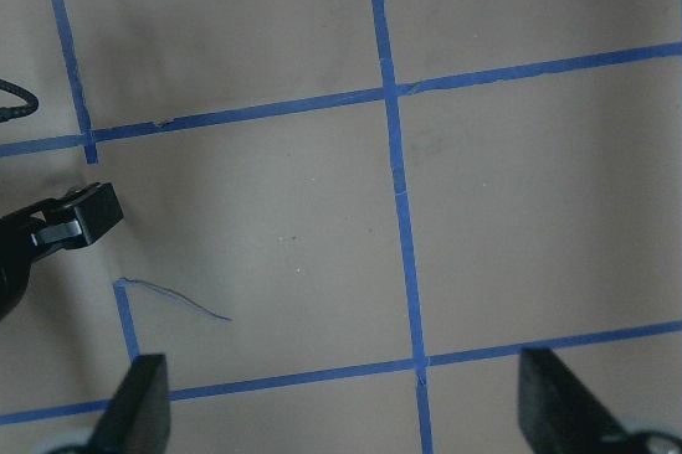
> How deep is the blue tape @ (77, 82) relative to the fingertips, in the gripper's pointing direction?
I'd say 30.3 cm.
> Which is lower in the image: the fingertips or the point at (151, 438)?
In the image, the point at (151, 438) appears lower than the fingertips.
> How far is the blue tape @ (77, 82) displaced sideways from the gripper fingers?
Maybe 18.7 cm to the left.
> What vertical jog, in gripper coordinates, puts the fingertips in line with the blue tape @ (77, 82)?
You'd move 8.6 cm up.
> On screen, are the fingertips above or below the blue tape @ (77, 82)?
The fingertips appear below the blue tape @ (77, 82) in the photo.
